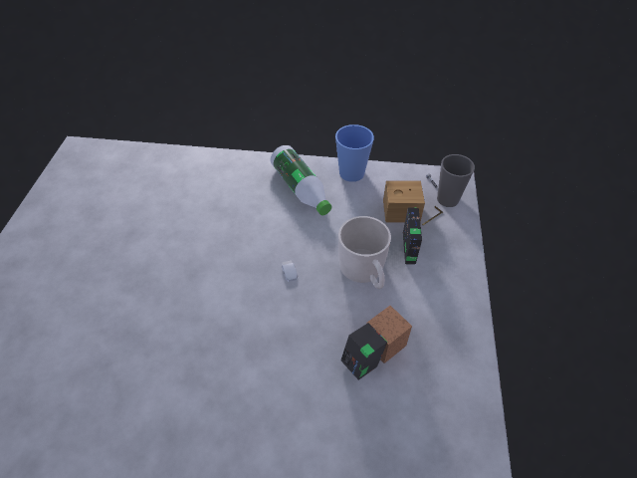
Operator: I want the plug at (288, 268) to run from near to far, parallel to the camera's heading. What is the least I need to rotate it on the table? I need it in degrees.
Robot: 17
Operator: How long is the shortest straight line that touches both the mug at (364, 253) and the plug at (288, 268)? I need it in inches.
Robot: 3
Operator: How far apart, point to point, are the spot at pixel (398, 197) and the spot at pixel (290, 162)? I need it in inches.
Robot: 10
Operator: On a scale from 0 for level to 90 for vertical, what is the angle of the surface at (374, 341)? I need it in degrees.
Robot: 11
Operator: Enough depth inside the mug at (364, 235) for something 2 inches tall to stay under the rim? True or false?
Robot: True.
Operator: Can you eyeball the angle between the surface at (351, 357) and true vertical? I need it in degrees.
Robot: 11
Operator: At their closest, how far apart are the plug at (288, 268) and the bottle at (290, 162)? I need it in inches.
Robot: 5
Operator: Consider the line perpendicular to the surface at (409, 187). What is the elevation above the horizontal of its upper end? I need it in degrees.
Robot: 90
